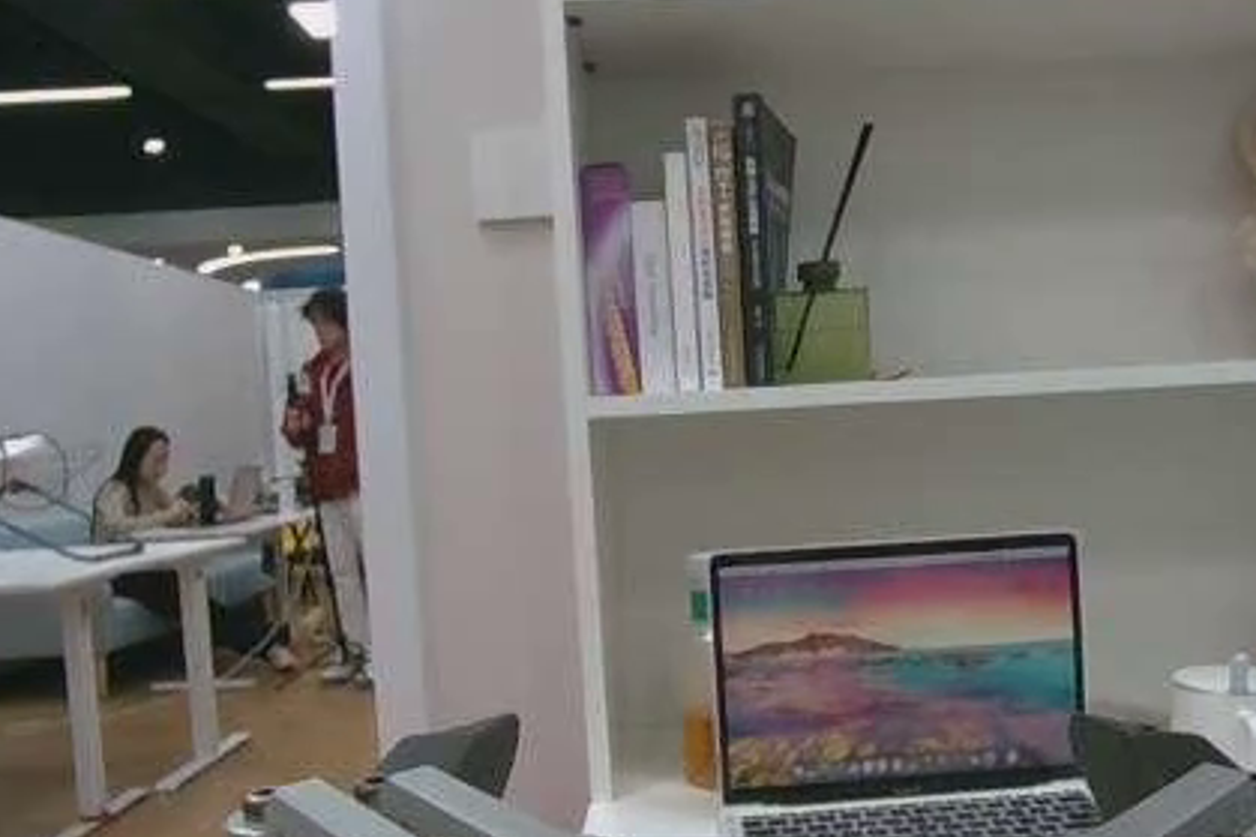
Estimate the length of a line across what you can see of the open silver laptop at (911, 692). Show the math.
Actual span ≈ 29.9 cm
Endpoints: (719, 704), (1084, 683)
Span in pixels = √((1084 - 719)² + (704 - 683)²) = 366 px
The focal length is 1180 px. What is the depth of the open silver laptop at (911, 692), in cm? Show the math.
Depth = focal length · actual span / span in pixels = 1180 · 29.9 / 366 = 96.4 cm
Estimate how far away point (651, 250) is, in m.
1.050
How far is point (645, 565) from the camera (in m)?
1.249
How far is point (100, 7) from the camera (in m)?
5.643
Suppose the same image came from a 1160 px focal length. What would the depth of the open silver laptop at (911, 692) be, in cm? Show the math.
Depth = focal length · actual span / span in pixels = 1160 · 29.9 / 366 = 94.8 cm
